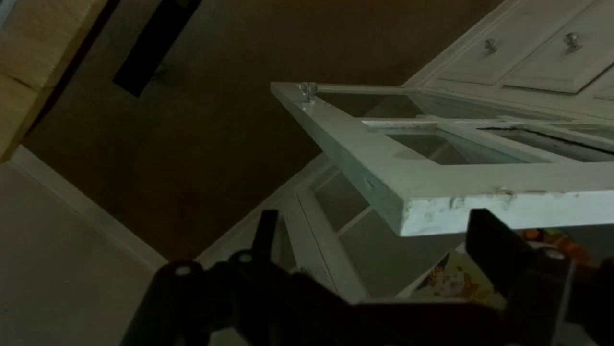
Question: How far is the surface at (103, 45) from where the picture was taken (m)?
Answer: It's about 0.982m away.

Question: Which object lies further away from the lens, the surface at (227, 24) or the surface at (204, 266)?
Answer: The surface at (204, 266) lies farther out.

Question: Depth estimate for the surface at (253, 67), please. Give it in m.
Answer: Approximately 1.069m.

Question: is the surface at (311, 158) further away than 3m from cam
Answer: no

Question: How distant is the surface at (46, 183) from the surface at (227, 24) (m)?
Answer: Close to 0.733m.

Question: If I'm looking through this camera, how far away is the surface at (277, 39) (m)?
Answer: Depth: 1.055m.

Question: Measure the surface at (277, 39) to the surface at (204, 266), straight line. Give it in m.
Answer: Around 0.764m, point to point.

Question: From this vantage point, how far off is the surface at (46, 183) (m)?
Answer: Roughly 1.078m from the viewpoint.

